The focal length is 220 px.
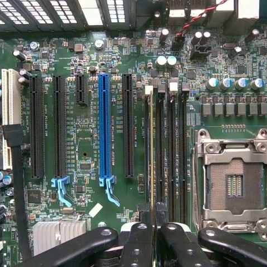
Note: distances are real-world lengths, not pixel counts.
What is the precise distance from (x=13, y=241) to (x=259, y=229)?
224 millimetres

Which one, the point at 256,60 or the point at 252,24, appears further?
the point at 256,60

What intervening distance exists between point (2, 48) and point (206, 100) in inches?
7.54

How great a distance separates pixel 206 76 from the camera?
0.199 metres

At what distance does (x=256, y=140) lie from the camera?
19.4 centimetres

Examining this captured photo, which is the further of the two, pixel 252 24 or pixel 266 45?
pixel 266 45

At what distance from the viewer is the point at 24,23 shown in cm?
18.6

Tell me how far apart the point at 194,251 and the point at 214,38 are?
0.600 ft

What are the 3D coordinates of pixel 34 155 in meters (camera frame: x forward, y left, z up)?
(0.195, 0.088, -0.020)

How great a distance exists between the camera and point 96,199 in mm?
199

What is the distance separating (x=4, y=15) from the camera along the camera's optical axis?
0.174m

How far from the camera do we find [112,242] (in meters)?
0.096

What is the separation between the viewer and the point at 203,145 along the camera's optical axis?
0.641 feet

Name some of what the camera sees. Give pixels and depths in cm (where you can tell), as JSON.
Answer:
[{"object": "ram", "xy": [152, 145]}, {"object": "CPU socket", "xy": [235, 183], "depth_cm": 19.5}]

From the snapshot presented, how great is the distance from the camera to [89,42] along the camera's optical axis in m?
0.201

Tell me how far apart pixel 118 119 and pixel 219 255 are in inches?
5.30

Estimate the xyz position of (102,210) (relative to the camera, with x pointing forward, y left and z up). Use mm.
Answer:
(199, 28, -71)
